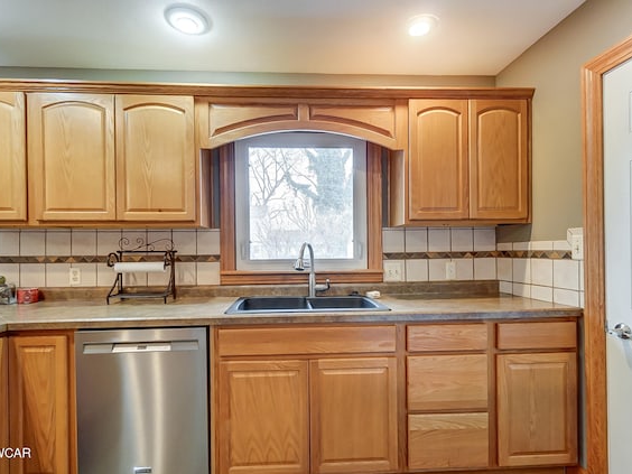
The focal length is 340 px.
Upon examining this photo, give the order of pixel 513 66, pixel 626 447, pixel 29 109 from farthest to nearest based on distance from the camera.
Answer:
pixel 513 66, pixel 29 109, pixel 626 447

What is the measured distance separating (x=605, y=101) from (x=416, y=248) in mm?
1182

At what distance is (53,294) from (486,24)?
2909 mm

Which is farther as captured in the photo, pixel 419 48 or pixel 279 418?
pixel 419 48

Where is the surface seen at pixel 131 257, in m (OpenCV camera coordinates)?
(-1.17, 0.13, 2.14)

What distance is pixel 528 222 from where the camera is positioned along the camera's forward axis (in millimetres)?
2026

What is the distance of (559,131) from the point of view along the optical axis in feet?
5.95

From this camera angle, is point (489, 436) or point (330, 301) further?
point (330, 301)

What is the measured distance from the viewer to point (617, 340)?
1.53 meters

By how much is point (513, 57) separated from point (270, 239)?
73.1 inches

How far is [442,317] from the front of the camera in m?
1.69

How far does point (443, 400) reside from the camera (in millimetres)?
1677

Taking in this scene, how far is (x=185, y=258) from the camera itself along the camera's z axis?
2164mm

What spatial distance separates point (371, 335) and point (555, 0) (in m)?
1.80

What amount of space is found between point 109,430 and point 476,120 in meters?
2.47

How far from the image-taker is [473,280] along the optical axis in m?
2.32

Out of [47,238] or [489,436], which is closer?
[489,436]

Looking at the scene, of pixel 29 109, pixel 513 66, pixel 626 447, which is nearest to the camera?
pixel 626 447

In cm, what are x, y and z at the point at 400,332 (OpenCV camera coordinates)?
(41, 46, 168)

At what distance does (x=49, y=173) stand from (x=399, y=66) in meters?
2.12

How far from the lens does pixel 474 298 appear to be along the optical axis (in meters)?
2.10

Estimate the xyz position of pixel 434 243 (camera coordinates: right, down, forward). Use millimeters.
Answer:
(787, 45, 2313)

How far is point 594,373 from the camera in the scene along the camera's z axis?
163 cm
